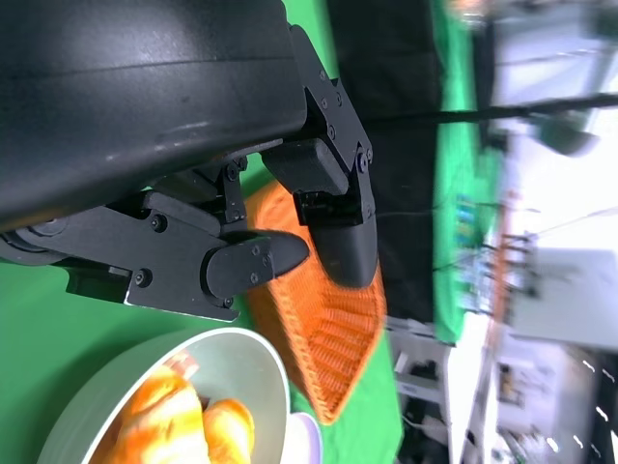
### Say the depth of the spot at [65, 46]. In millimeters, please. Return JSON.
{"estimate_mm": 50}

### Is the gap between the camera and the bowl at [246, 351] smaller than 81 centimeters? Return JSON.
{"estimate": true}

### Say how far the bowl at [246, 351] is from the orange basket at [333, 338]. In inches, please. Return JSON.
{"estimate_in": 8.7}

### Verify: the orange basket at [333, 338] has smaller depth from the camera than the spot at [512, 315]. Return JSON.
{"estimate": true}

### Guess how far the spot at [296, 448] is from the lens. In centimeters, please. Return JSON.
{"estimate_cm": 51.3}

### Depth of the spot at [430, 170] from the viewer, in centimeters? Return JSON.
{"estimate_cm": 88.7}

